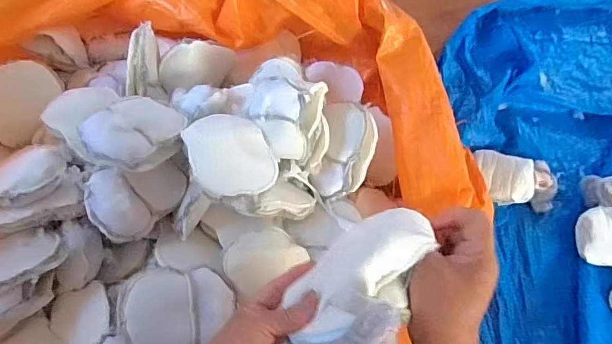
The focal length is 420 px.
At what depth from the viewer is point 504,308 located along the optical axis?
84.7 cm

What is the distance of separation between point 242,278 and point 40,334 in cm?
35.7

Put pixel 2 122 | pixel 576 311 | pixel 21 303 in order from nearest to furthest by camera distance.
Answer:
1. pixel 21 303
2. pixel 2 122
3. pixel 576 311

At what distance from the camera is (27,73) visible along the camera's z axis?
764 mm

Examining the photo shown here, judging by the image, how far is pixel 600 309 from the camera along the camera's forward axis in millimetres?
859

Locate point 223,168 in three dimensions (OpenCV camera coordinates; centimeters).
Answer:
(-13.2, -0.4, 65.6)

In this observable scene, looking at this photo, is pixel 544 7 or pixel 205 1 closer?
pixel 205 1

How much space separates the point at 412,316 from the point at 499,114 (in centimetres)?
88.4

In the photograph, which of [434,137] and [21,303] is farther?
[434,137]

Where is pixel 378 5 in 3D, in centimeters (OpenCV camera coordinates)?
(12.0, -28.6, 78.4)

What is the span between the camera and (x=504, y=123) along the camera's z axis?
110.0 centimetres

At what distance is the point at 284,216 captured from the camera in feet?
2.49

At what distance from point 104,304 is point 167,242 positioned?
0.14 m

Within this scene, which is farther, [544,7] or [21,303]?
[544,7]

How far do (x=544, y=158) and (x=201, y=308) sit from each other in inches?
33.93

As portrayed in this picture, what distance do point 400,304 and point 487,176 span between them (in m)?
0.70

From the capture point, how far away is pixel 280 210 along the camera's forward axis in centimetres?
74.4

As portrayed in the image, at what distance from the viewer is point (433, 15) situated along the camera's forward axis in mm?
1397

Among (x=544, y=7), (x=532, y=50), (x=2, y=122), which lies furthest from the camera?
(x=544, y=7)

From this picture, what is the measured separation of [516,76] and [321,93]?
671 mm

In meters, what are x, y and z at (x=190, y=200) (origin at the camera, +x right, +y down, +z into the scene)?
(-0.191, 0.048, 0.673)

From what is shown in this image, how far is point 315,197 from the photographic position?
2.613ft

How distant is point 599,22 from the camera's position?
1.33 meters
